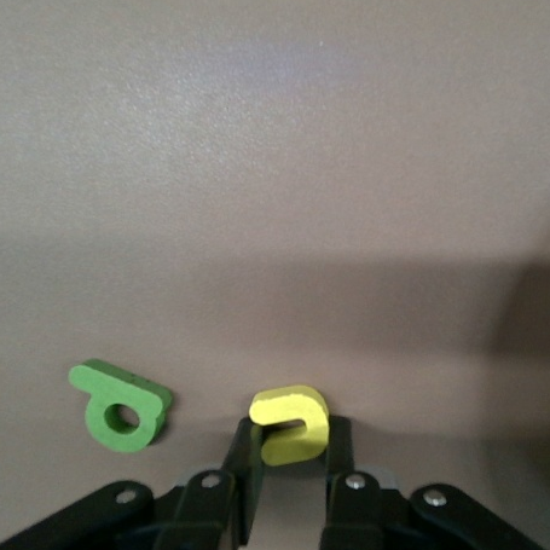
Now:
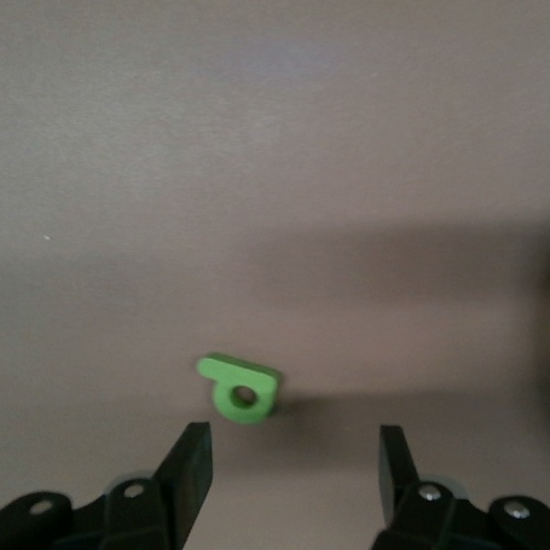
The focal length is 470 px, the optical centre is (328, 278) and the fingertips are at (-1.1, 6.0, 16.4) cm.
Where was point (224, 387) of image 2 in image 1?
[99, 403]
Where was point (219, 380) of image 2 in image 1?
[94, 394]
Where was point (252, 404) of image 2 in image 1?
[131, 428]
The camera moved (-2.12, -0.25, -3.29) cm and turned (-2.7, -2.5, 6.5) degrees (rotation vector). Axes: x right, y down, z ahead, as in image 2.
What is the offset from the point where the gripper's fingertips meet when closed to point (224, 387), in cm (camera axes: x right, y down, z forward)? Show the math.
In image 1: (99, 403)
Lens distortion: small
With the camera's turn undone = (99, 403) rotated by (2.7, 2.5, -6.5) degrees = (140, 401)
Disparity in x = 140 - 224 = -84 px
Pixels from centre = 140 - 328 = -188 px
Depth = (focal length * move right - pixels from centre * move ahead) / disparity = (470 * (-2.12) - (-188) * (-3.29)) / (-84) = (-996.4 - 618.52) / (-84) = -1614.92 / (-84) = 19.2 cm
Right of the camera = (x - centre x) * depth / focal length = (224 - 328) * 19.2 / 470 = -4.2 cm
Down from the camera = (y - centre y) * depth / focal length = (387 - 278) * 19.2 / 470 = 4.5 cm
From the fingertips = (right, down, depth) - fingertips = (-4.2, 4.5, 19.2) - (-1.1, 6.0, 16.4) = (-3.1, -1.5, 2.8) cm
Between the fingers? no
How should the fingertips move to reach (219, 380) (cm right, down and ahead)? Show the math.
In image 1: (94, 394)
Lens distortion: small
With the camera's turn undone = (94, 394) rotated by (2.7, 2.5, -6.5) degrees = (134, 392)
Disparity in x = 134 - 219 = -85 px
Pixels from centre = 134 - 328 = -194 px
Depth = (focal length * move right - pixels from centre * move ahead) / disparity = (470 * (-2.12) - (-194) * (-3.29)) / (-85) = (-996.4 - 638.26) / (-85) = -1634.66 / (-85) = 19.2 cm
Right of the camera = (x - centre x) * depth / focal length = (219 - 328) * 19.2 / 470 = -4.5 cm
Down from the camera = (y - centre y) * depth / focal length = (380 - 278) * 19.2 / 470 = 4.2 cm
From the fingertips = (right, down, depth) - fingertips = (-4.5, 4.2, 19.2) - (-1.1, 6.0, 16.4) = (-3.4, -1.8, 2.8) cm
Between the fingers? no
